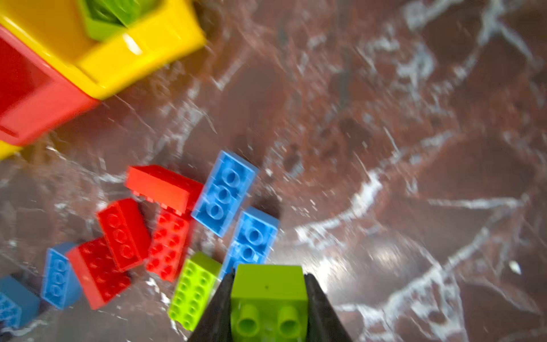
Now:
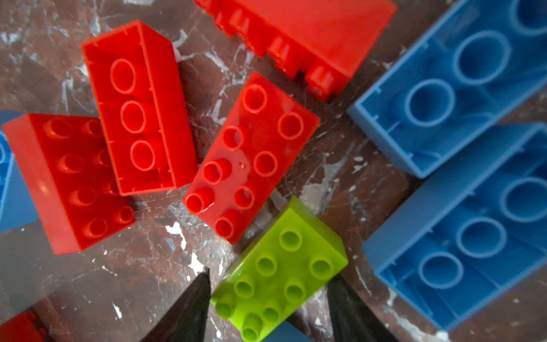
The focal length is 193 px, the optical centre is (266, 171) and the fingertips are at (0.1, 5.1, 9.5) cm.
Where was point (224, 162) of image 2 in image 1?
[157, 245]
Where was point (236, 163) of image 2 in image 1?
[162, 244]
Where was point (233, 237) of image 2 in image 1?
[168, 277]
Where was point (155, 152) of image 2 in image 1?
[132, 248]
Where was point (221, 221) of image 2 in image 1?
[162, 271]
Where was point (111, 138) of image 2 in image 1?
[112, 247]
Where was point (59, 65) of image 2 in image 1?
[85, 213]
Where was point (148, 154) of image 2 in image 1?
[129, 250]
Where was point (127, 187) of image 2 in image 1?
[122, 267]
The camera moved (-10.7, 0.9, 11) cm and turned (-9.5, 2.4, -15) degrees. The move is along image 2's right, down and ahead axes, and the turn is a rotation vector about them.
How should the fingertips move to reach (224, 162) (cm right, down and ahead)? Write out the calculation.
Match in image 1: (157, 245)
Lens distortion: small
Corrected for the turn = (157, 245) rotated by (9.5, -2.4, 15) degrees = (139, 181)
Parallax in x = 139 − 224 = -85 px
Pixels from centre = 139 − 266 = -127 px
Depth = (focal length × move right − pixels from centre × move ahead) ÷ parallax = (193 × (-10.7) − (-127) × 11) ÷ (-85) = (-2065.1 − (-1397)) ÷ (-85) = -668.1 ÷ (-85) = 7.9 cm
Right of the camera = (x − centre x) × depth ÷ focal length = (224 − 266) × 7.9 ÷ 193 = -1.7 cm
Down from the camera = (y − centre y) × depth ÷ focal length = (162 − 171) × 7.9 ÷ 193 = -0.4 cm
Offset = (right, down, depth) − fingertips = (-1.7, -0.4, 7.9) − (0.1, 5.1, 9.5) = (-1.8, -5.5, -1.6) cm
If I closed now, would that point be between the fingertips? no
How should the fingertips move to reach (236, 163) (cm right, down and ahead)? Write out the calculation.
Match in image 1: (162, 244)
Lens distortion: small
Corrected for the turn = (162, 244) rotated by (9.5, -2.4, 15) degrees = (144, 181)
Parallax in x = 144 − 236 = -92 px
Pixels from centre = 144 − 266 = -122 px
Depth = (focal length × move right − pixels from centre × move ahead) ÷ parallax = (193 × (-10.7) − (-122) × 11) ÷ (-92) = (-2065.1 − (-1342)) ÷ (-92) = -723.1 ÷ (-92) = 7.9 cm
Right of the camera = (x − centre x) × depth ÷ focal length = (236 − 266) × 7.9 ÷ 193 = -1.2 cm
Down from the camera = (y − centre y) × depth ÷ focal length = (163 − 171) × 7.9 ÷ 193 = -0.3 cm
Offset = (right, down, depth) − fingertips = (-1.2, -0.3, 7.9) − (0.1, 5.1, 9.5) = (-1.3, -5.4, -1.6) cm
If I closed now, would that point be between the fingertips? no
